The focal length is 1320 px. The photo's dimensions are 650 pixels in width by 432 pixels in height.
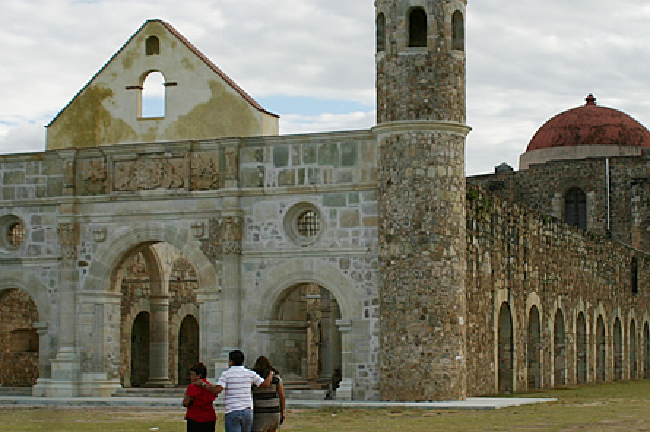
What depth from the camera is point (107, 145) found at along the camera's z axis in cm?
2762

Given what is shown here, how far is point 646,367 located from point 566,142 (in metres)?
16.9

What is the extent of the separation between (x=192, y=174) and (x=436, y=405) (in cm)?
696

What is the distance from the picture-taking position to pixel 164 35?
2799cm

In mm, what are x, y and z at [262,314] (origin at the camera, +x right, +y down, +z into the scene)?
(-1184, 1864, 25067)

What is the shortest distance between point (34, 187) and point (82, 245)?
174 centimetres

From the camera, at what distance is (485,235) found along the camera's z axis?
87.1 ft

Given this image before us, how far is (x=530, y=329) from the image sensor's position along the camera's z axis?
30.7 meters

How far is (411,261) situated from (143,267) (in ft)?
31.0

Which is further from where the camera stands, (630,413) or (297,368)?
(297,368)

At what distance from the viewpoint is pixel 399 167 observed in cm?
2399

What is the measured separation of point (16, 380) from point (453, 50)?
13.1 m

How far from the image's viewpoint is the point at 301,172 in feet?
82.3

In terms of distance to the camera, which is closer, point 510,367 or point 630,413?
point 630,413

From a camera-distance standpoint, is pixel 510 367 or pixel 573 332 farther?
pixel 573 332

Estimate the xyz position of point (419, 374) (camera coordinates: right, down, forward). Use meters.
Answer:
(1.70, 2.83, 23.53)

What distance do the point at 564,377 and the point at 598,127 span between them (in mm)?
27803

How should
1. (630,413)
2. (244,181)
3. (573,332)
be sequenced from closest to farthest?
(630,413) → (244,181) → (573,332)

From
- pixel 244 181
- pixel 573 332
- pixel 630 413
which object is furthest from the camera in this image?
pixel 573 332

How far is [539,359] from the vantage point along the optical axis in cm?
3065

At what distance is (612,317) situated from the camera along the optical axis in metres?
39.3

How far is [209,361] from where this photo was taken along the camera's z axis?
2556cm

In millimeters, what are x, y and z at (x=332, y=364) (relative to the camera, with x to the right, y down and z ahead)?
(206, 4102, 36595)
